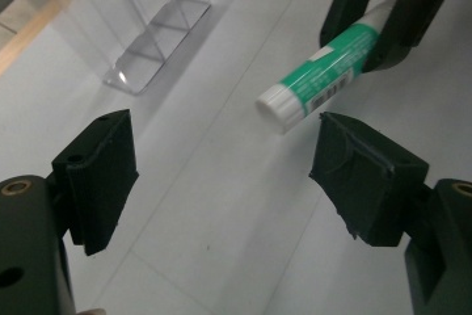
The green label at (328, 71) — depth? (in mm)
147 mm, roughly.
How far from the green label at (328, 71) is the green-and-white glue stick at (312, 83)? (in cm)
The distance is about 1.1 cm.
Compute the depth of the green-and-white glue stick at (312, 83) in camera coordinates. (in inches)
I'd estimate 5.7 in.
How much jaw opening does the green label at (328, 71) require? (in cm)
Looks like 1.9 cm.
